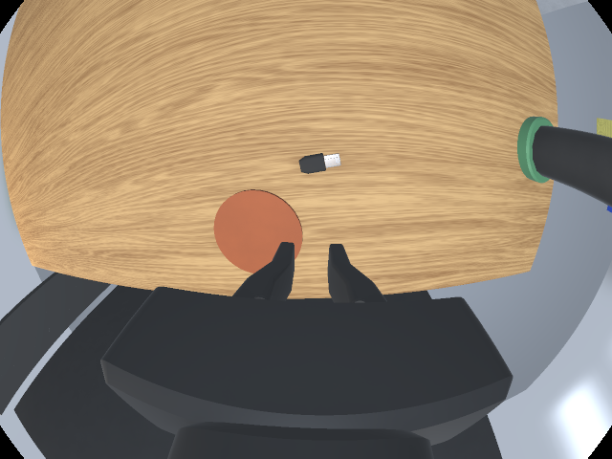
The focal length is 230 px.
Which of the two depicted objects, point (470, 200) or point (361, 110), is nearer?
point (361, 110)

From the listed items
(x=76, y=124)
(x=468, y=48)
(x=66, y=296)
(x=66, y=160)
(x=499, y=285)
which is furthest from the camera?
(x=499, y=285)

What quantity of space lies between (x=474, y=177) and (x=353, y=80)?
0.573 ft

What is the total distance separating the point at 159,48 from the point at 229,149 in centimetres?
17.0

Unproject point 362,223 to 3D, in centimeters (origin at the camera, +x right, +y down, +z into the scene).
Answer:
(6.2, -0.7, 24.1)

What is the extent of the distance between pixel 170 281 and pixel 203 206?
14.7 cm

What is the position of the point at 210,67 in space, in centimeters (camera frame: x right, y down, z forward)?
(-10.0, -17.1, 18.0)

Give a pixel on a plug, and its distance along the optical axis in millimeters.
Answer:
(318, 163), 207 millimeters

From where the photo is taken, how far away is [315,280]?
0.900 ft

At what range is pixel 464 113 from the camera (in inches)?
7.14

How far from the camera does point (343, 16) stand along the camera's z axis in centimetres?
15.3

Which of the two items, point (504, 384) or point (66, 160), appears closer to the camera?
point (504, 384)

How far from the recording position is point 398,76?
0.577 feet

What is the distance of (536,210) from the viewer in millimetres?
212

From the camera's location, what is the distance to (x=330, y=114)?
7.79 inches

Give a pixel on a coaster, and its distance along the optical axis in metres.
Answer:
[255, 229], 0.247 metres

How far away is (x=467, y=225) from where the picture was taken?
232mm

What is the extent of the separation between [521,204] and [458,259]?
13.0cm

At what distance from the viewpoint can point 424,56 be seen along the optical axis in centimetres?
16.3
